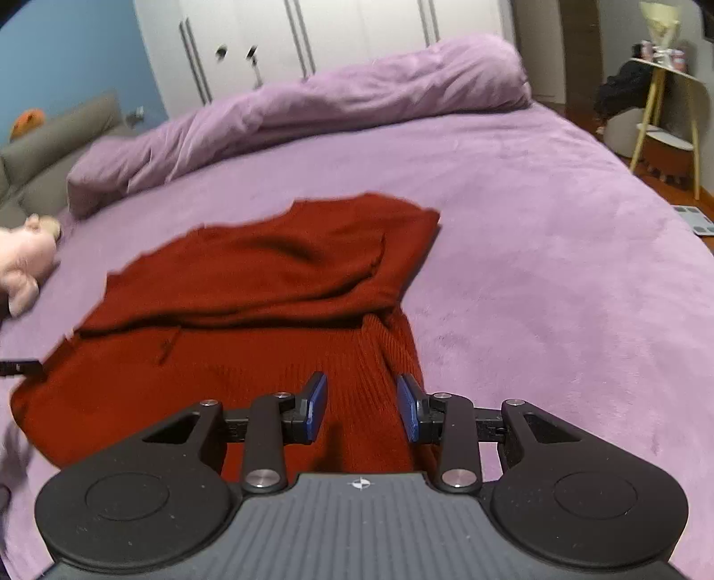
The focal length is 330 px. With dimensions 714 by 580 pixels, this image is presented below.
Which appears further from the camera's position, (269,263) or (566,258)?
(269,263)

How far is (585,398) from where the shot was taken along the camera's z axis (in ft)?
0.496

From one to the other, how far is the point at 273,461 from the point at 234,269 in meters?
0.300

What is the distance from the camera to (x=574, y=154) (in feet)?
1.333

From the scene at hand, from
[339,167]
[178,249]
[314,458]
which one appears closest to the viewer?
[314,458]

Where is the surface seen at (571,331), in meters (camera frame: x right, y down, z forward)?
(0.140, 0.020, 0.189)

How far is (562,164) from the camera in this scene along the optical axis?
0.381 m

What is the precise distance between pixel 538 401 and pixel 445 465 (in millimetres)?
131

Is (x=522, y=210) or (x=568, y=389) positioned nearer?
(x=568, y=389)

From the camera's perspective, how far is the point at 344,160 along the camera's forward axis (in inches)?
21.69

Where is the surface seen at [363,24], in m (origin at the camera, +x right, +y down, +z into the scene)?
(0.012, -1.636, 1.459)

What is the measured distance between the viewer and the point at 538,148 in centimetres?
43.2

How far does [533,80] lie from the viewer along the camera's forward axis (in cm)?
254.5

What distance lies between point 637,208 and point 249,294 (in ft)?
1.438

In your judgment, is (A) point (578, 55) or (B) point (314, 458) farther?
(A) point (578, 55)

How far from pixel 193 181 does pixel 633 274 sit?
0.909 m

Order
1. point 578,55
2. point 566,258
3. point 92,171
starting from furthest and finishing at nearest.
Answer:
point 578,55, point 92,171, point 566,258

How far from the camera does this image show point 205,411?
3.19 inches

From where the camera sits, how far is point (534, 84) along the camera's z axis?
258.2 centimetres

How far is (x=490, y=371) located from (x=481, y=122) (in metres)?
0.599

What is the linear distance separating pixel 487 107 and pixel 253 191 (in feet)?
1.894

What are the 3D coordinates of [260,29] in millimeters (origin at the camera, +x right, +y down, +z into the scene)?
(-634, -1724, 1504)

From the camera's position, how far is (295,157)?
645 mm
